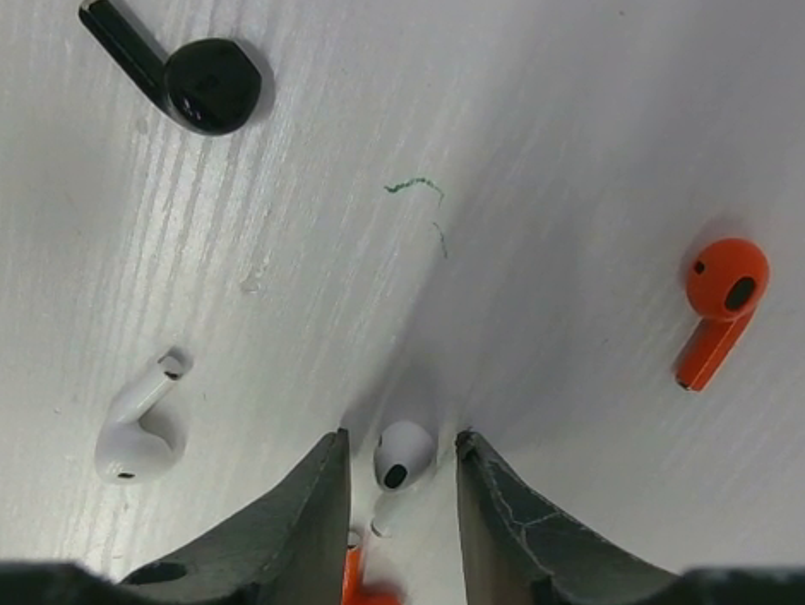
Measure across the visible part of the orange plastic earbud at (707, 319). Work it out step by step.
True size ~ 3.2 cm
Edges: (677, 380), (747, 240)
Apparent size = sqrt((747 - 677)**2 + (380 - 240)**2) = 157 px
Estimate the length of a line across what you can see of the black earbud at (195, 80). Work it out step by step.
True size ~ 2.8 cm
Edges: (107, 50), (258, 101)
Apparent size = sqrt((258 - 107)**2 + (101 - 50)**2) = 159 px
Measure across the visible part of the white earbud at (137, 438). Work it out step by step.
True size ~ 2.4 cm
Edges: (135, 483), (141, 377)
Apparent size = sqrt((141 - 135)**2 + (483 - 377)**2) = 106 px
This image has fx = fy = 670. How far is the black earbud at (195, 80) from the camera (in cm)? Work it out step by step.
Distance from the camera = focal length * true size / apparent size = 670 * 2.8 / 159 = 11.8 cm
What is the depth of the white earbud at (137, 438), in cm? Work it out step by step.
Distance from the camera = focal length * true size / apparent size = 670 * 2.4 / 106 = 15.2 cm
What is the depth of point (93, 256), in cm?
13.7
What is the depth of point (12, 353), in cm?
14.8
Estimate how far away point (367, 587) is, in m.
0.171
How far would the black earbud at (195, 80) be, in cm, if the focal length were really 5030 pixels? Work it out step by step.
Distance from the camera = focal length * true size / apparent size = 5030 * 2.8 / 159 = 88.6 cm
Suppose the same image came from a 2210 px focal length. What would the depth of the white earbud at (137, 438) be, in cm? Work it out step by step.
Distance from the camera = focal length * true size / apparent size = 2210 * 2.4 / 106 = 50.0 cm
